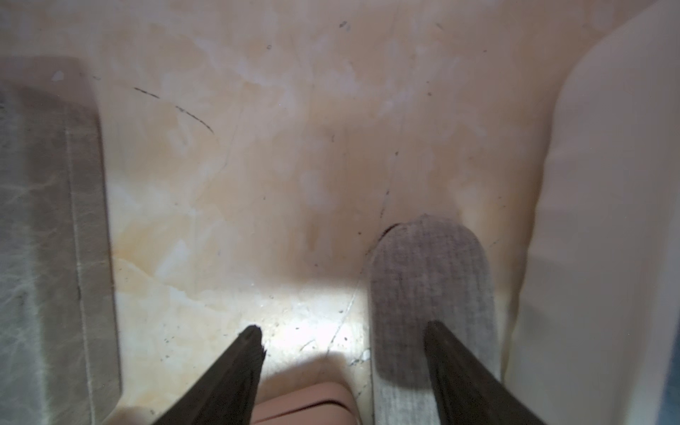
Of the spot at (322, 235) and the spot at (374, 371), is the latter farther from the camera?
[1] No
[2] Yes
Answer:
1
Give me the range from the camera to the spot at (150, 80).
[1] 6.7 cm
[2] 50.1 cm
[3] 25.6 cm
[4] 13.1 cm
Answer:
4
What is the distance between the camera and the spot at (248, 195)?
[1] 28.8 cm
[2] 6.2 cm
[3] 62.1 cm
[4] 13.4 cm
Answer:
4
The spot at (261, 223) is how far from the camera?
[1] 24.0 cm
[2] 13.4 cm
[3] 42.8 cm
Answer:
2
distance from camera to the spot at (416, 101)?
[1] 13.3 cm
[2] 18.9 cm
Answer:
1
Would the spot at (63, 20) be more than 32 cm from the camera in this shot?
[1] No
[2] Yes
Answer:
1
